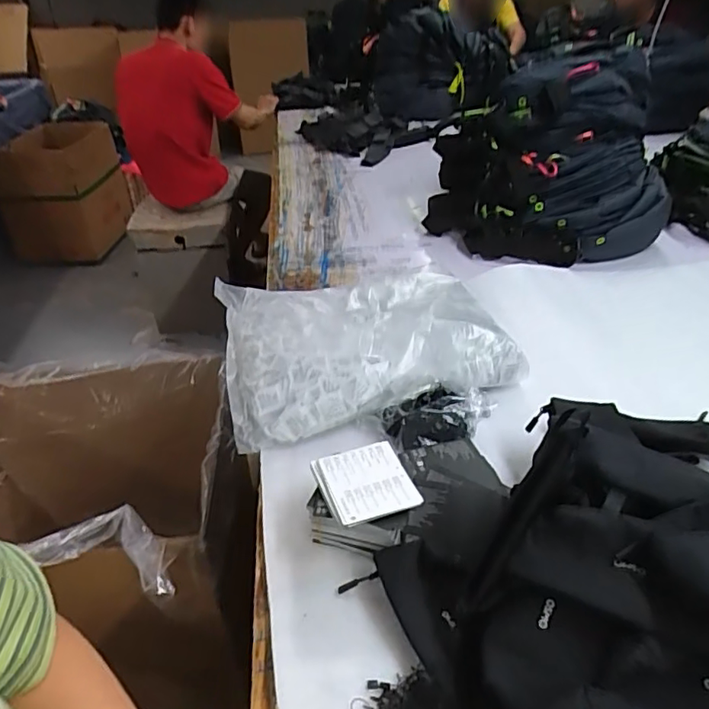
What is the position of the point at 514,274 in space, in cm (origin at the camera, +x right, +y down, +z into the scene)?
(34.4, -17.2, 120.3)

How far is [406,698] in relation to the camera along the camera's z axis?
511 mm

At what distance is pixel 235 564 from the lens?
3.336 feet

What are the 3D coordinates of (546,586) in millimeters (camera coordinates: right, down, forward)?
(174, 210, 508)

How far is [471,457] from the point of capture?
740 millimetres

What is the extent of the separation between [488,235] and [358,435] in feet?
2.495

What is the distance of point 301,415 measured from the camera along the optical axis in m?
0.789

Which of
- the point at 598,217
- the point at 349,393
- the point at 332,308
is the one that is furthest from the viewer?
the point at 598,217

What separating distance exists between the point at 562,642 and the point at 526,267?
34.77 inches

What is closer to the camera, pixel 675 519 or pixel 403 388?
pixel 675 519

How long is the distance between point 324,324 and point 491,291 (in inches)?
17.75

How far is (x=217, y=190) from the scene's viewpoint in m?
2.581

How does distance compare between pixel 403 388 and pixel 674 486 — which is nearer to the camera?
pixel 674 486

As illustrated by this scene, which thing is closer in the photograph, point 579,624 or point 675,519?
point 579,624

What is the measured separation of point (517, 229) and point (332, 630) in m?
1.029

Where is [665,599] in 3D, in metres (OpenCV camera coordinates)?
(0.264, 0.208, 0.477)

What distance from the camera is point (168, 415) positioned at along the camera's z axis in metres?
1.296

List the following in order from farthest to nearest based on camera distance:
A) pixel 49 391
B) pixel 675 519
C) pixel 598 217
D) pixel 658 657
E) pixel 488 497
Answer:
pixel 598 217 → pixel 49 391 → pixel 488 497 → pixel 675 519 → pixel 658 657

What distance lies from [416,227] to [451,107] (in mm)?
1447

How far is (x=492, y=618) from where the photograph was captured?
0.518 meters

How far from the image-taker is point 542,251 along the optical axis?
4.295 ft

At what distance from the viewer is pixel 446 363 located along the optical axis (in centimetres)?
85.6

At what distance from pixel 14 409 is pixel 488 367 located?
961 millimetres
